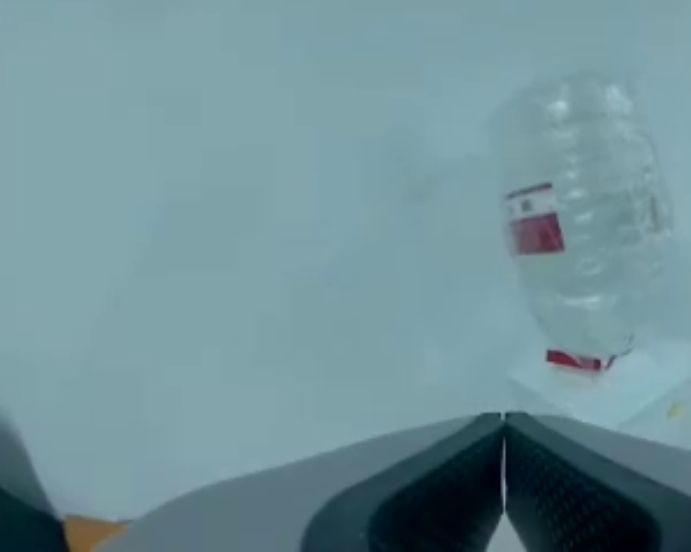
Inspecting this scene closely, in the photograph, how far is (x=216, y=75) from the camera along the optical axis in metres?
0.733

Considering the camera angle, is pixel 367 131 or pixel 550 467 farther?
pixel 367 131

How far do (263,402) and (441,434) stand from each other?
724 mm

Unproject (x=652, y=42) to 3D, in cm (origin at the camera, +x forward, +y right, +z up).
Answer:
(68.0, 93.2, 79.0)

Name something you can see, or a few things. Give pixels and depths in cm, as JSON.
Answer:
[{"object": "wall", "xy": [223, 107], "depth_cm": 73.5}]

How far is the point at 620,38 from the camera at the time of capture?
2.255 ft

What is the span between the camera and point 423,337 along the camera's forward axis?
2.432 ft

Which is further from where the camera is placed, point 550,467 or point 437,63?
point 437,63

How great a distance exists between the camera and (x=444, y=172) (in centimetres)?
72.4

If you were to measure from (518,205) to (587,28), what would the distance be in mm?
749

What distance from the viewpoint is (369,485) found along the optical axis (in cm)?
7.6

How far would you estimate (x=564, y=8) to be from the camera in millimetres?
691

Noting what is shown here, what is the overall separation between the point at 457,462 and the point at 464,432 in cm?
1.2

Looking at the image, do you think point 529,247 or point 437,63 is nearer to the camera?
point 529,247

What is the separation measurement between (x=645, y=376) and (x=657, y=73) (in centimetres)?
102.4

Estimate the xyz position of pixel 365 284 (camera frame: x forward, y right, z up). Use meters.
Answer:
(0.741, 0.039, -0.017)

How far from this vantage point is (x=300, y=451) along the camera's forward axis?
2.499 ft

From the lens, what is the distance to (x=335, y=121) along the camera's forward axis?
0.728 m
